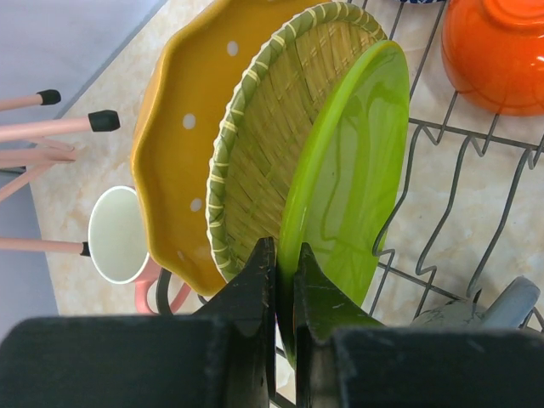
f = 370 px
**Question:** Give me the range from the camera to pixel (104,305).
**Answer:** 0.474 m.

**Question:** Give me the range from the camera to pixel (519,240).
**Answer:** 0.244 m.

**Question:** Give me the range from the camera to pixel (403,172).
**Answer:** 0.286 m.

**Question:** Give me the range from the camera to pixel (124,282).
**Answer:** 0.301 m.

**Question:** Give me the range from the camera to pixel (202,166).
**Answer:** 0.207 m.

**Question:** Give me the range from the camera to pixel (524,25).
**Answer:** 0.182 m.

